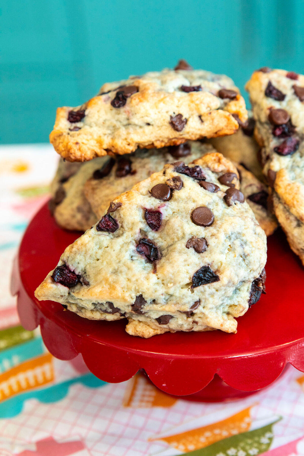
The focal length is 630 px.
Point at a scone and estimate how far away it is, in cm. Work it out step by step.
Position in the image: (168, 255)
Edge pixels: (38, 298), (255, 220)
Apparent size = √((255 − 38)² + (298 − 220)²) = 231 px
Actual size ≈ 9.5 cm
Distance = focal length × actual size / apparent size = 630 × 9.5 / 231 = 25.9 cm
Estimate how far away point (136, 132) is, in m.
0.286
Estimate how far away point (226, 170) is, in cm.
28.8
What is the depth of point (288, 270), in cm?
28.7
